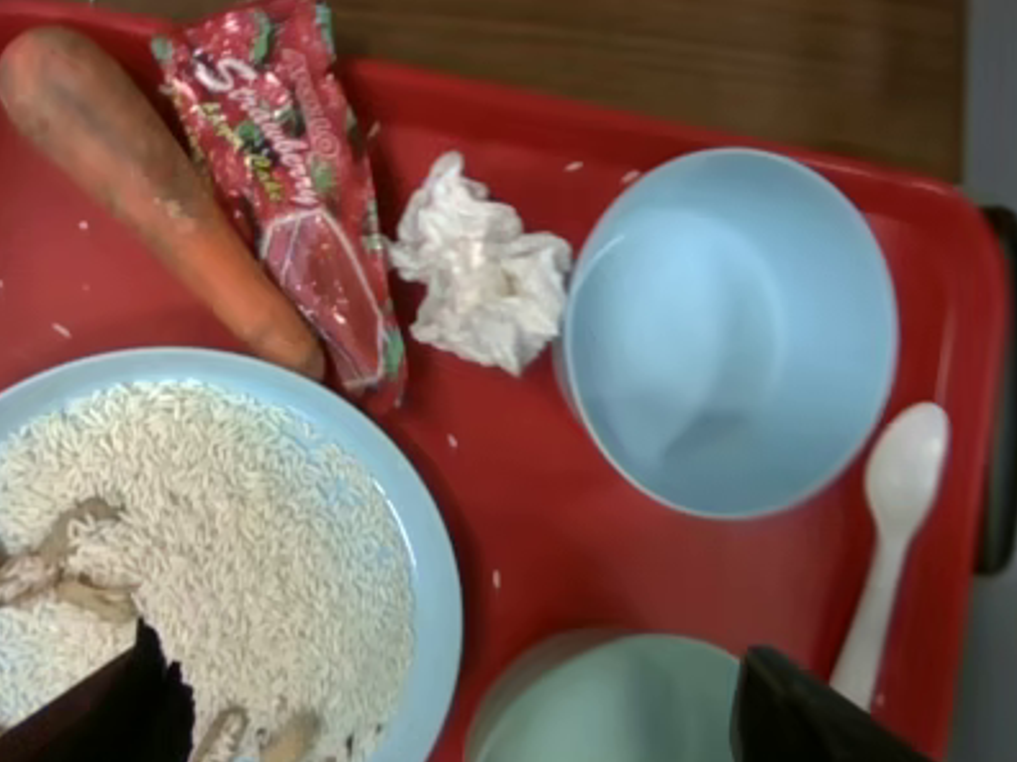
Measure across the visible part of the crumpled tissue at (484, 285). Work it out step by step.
Real size ≈ 6.2 cm
Opposite edges: (400, 216), (551, 340)
Apparent size = √((551 − 400)² + (340 − 216)²) = 195 px
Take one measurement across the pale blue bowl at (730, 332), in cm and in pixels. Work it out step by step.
Real size ≈ 11.8 cm
Opposite edges: (672, 507), (788, 159)
Apparent size = √((788 − 672)² + (507 − 159)²) = 367 px
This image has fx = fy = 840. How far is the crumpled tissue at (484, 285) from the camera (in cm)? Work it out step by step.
Depth = focal length × real size / apparent size = 840 × 6.2 / 195 = 26.7 cm
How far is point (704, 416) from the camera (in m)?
0.312
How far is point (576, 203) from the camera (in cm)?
29.9
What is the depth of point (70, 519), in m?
0.259
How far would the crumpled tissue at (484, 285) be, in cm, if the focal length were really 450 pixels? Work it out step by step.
Depth = focal length × real size / apparent size = 450 × 6.2 / 195 = 14.3 cm
